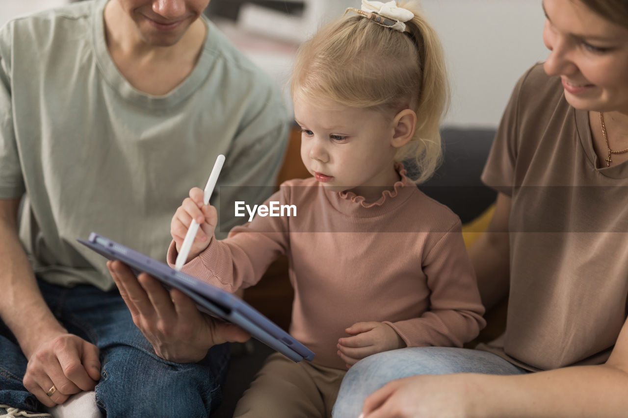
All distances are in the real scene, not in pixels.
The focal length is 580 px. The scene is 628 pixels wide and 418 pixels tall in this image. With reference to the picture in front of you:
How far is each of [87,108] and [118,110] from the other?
63 mm

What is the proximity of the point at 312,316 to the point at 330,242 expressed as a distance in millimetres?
143

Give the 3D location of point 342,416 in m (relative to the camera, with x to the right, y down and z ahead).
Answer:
(0.04, 0.30, 0.85)

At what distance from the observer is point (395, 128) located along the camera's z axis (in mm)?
981

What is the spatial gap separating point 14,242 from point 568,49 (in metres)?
1.02

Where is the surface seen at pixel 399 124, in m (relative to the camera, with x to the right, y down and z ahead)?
(0.14, -0.14, 0.98)

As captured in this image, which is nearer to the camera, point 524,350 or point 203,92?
point 524,350

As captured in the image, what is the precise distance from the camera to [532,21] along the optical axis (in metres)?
2.25

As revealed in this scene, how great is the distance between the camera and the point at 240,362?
1307 millimetres

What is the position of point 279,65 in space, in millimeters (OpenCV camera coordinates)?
(-146, -603, 2453)

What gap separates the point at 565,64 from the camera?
78 cm

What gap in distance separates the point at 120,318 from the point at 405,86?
702mm

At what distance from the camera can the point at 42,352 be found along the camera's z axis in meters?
0.97

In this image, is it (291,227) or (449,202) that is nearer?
(291,227)

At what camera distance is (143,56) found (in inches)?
45.9

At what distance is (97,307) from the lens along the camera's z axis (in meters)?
1.19

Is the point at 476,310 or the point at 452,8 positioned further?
the point at 452,8

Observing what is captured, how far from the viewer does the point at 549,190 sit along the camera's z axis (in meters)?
1.00

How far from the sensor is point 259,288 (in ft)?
4.56

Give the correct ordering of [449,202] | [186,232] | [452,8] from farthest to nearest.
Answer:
[452,8], [449,202], [186,232]

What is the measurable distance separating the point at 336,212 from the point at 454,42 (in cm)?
156

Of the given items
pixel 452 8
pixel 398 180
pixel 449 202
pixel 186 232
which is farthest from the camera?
pixel 452 8

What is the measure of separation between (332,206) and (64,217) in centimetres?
54
